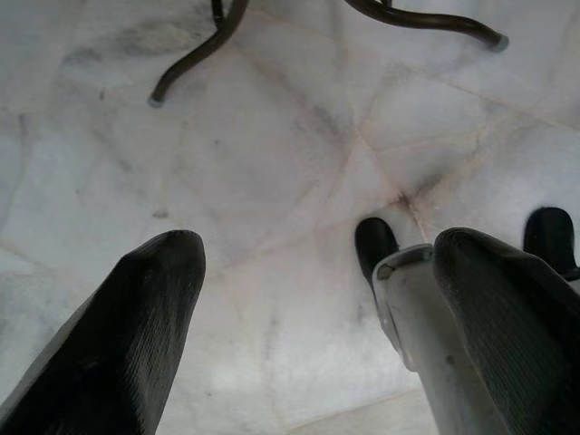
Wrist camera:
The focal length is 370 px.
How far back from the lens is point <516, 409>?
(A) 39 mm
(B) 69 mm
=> B
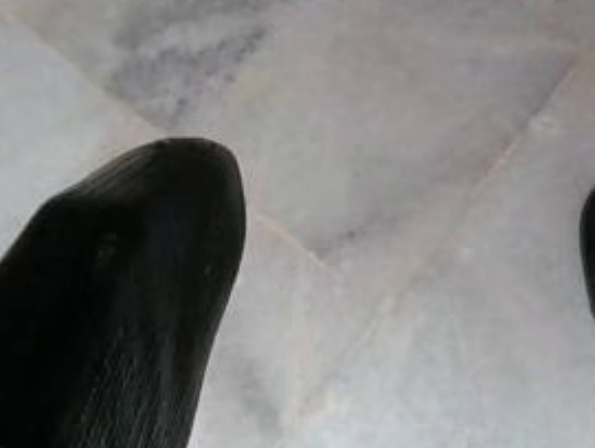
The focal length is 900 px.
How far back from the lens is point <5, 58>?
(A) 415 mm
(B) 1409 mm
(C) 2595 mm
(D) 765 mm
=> D
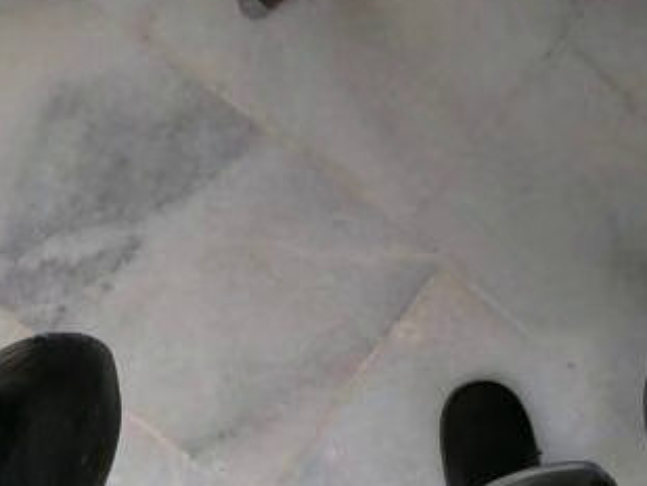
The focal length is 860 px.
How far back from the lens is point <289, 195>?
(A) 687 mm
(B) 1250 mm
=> A
